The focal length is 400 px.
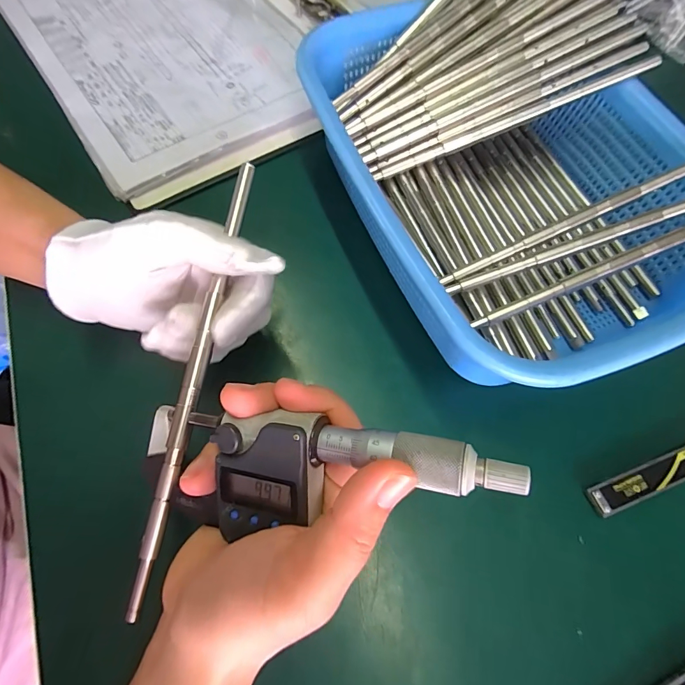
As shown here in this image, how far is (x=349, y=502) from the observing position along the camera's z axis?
5.12 inches

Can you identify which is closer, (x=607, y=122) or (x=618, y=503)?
(x=618, y=503)

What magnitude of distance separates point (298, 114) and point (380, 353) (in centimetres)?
21.9

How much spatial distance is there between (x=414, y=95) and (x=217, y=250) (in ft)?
0.645

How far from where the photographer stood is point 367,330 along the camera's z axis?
11.02 inches

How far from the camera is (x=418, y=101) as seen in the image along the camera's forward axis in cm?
28.3

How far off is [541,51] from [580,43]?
0.081 ft

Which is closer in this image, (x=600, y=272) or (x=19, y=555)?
(x=600, y=272)

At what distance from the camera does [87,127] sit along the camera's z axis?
31.6cm

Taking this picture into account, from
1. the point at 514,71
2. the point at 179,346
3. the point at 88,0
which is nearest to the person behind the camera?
the point at 179,346

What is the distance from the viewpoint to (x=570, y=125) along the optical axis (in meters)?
0.310

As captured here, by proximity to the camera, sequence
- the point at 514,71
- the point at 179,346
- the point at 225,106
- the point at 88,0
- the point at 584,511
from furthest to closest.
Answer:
the point at 88,0, the point at 225,106, the point at 514,71, the point at 584,511, the point at 179,346

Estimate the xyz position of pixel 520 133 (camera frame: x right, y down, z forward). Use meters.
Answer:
(0.146, -0.172, 0.330)

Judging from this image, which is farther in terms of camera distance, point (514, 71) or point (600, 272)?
point (514, 71)

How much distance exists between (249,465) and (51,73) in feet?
1.267

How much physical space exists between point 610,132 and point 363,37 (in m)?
0.191

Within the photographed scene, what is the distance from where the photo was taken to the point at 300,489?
151 mm

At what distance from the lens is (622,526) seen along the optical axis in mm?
225

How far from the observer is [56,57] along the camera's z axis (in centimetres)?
34.3

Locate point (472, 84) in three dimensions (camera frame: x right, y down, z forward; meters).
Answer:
(0.090, -0.180, 0.280)

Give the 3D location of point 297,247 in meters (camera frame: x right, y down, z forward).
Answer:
(-0.036, -0.077, 0.326)

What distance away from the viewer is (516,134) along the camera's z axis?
1.082ft

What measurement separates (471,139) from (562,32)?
0.092 m
